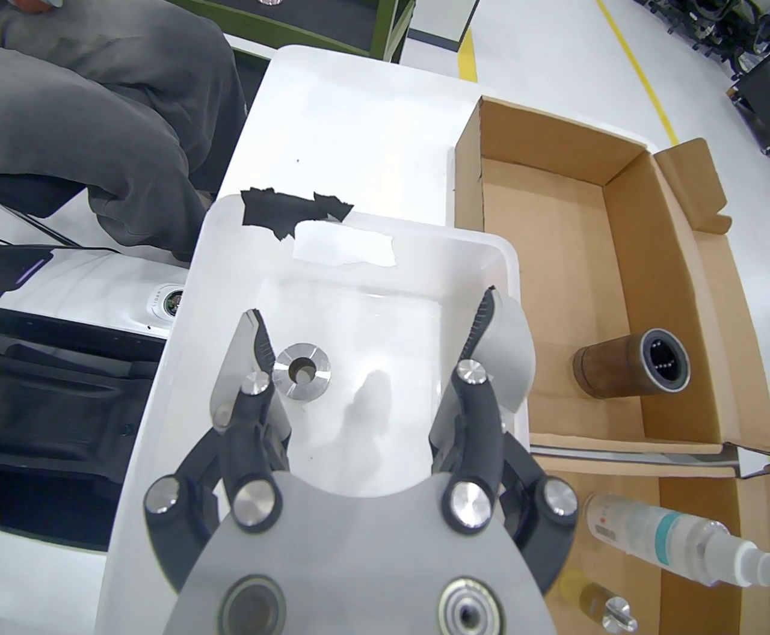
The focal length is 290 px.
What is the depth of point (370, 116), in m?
0.347
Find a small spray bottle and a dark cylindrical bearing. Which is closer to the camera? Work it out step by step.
Small spray bottle: at (663, 537), depth ≈ 16.7 cm
Dark cylindrical bearing: at (631, 363), depth ≈ 21.5 cm
Depths: 16.7 < 21.5
Answer: small spray bottle
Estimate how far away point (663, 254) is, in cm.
27.4
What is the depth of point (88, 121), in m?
0.341
